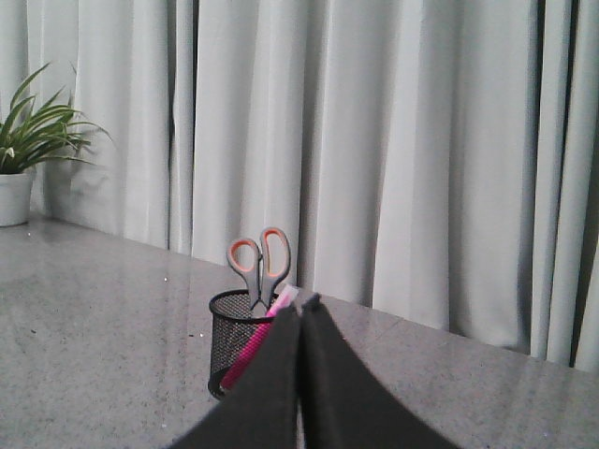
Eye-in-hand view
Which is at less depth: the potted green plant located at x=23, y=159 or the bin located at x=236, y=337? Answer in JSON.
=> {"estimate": "bin"}
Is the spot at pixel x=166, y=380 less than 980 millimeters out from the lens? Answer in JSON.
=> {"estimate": true}
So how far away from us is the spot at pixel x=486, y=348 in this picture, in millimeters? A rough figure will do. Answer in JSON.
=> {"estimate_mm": 662}
